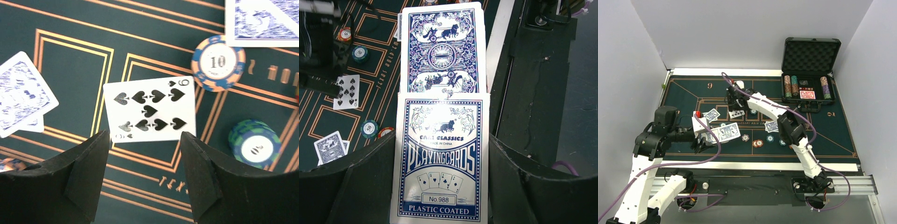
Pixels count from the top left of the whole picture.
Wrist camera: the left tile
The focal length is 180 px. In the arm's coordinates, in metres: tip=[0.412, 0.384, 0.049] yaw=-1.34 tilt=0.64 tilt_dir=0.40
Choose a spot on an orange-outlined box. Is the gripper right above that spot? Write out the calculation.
Orange-outlined box: at (145, 159)
Spot straight below the gripper: (150, 120)
Gap right in the picture ≈ -0.004 m
Gap up in the picture ≈ -0.045 m
Picture right, in the arm's axes = (cos(yaw), sin(yaw)) = (cos(-1.34), sin(-1.34)) = (0.229, -0.973)
Picture up, in the arm's axes = (-sin(yaw), cos(yaw)) = (0.973, 0.229)
Move = gap right × picture right + gap up × picture up = -0.004 × (0.229, -0.973) + (-0.045) × (0.973, 0.229) = (-0.045, -0.006) m
New position = tip + move = (0.412, 0.384) + (-0.045, -0.006) = (0.367, 0.378) m
Distance to move = √((-0.045)² + (-0.006)²) = 0.045 m
Lined up (within 0.02 m)? 0.045 ≥ 0.02, so no
